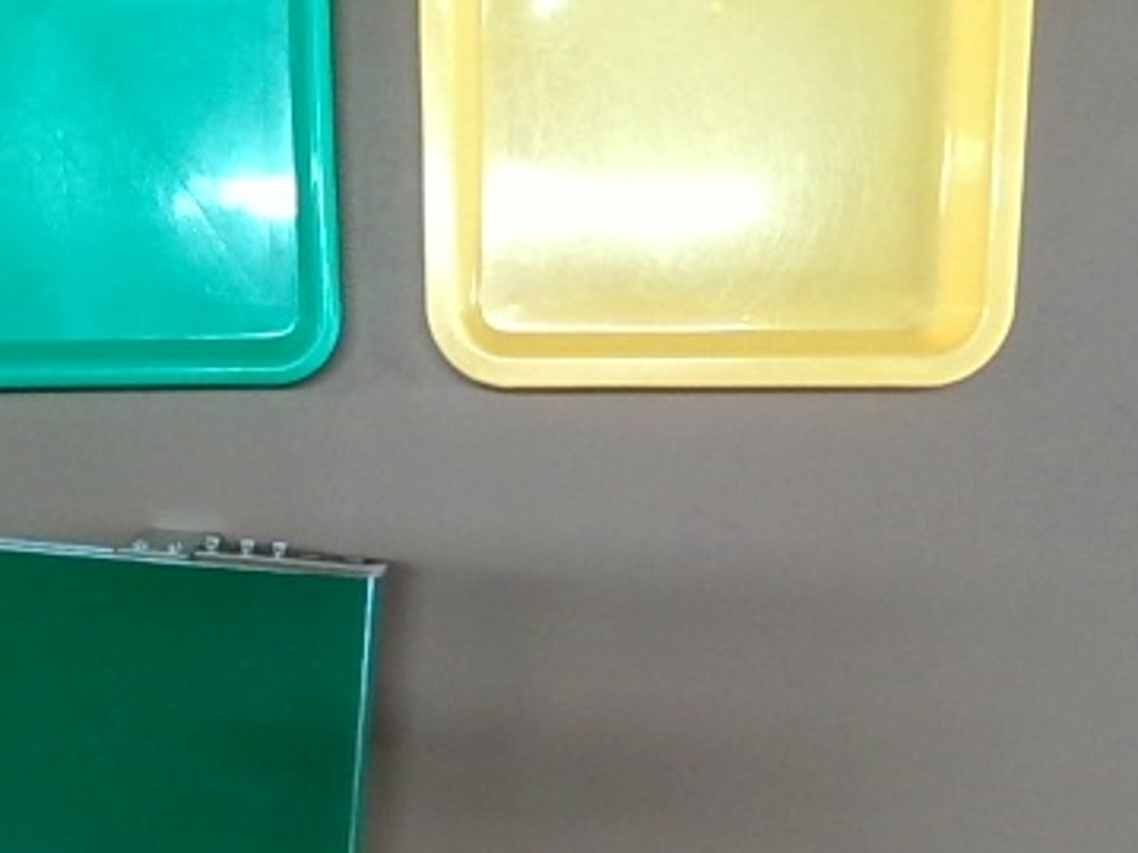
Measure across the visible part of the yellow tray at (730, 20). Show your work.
Real size ≈ 26.3 cm
Edge pixels: (426, 91), (1025, 91)
Size in the image = 1025 - 426 = 599 px
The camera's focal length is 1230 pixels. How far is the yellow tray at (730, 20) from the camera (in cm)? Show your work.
Depth = focal length · real size / size in the image = 1230 · 26.3 / 599 = 54.0 cm
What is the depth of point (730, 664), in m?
0.60
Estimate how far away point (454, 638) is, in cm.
59.9
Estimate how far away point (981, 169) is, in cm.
54.8
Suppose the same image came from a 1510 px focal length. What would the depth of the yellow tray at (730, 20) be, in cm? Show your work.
Depth = focal length · real size / size in the image = 1510 · 26.3 / 599 = 66.3 cm
